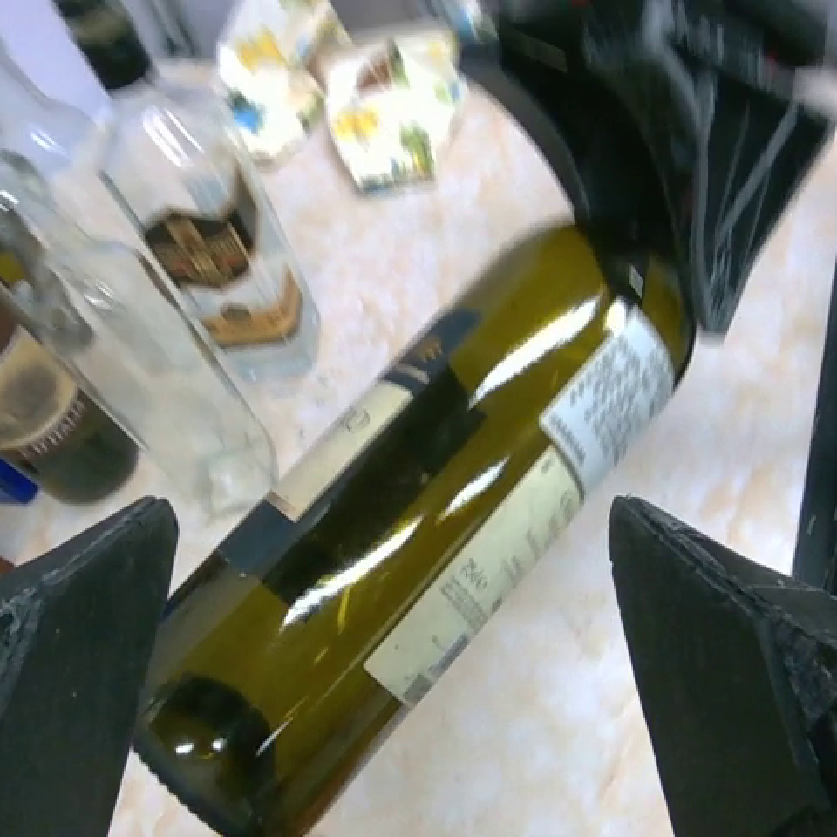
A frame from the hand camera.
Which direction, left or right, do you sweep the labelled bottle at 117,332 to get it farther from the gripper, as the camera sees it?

Left.

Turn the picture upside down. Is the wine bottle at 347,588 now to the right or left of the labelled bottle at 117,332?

Left.

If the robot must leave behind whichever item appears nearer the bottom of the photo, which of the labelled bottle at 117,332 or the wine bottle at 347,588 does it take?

The labelled bottle.

